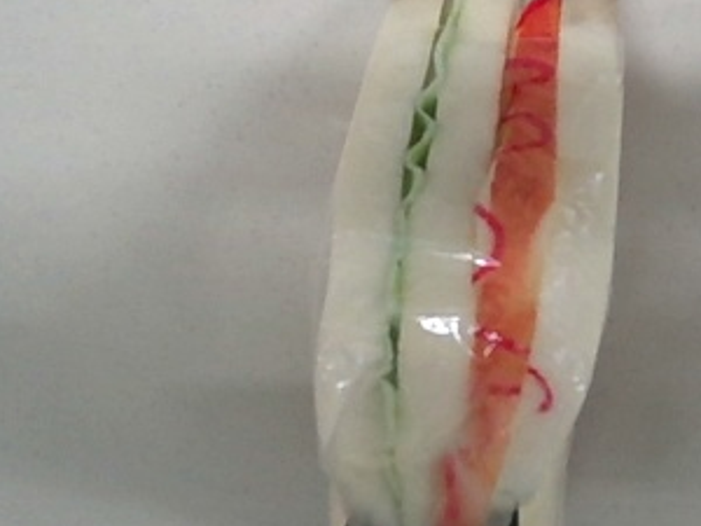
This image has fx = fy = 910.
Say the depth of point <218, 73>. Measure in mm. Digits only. 213
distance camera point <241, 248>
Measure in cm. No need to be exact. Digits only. 23
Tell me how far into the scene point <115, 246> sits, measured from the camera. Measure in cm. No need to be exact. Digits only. 23
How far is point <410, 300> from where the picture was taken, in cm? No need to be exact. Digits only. 14
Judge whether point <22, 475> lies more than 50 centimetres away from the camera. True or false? False
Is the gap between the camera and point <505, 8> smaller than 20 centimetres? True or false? True
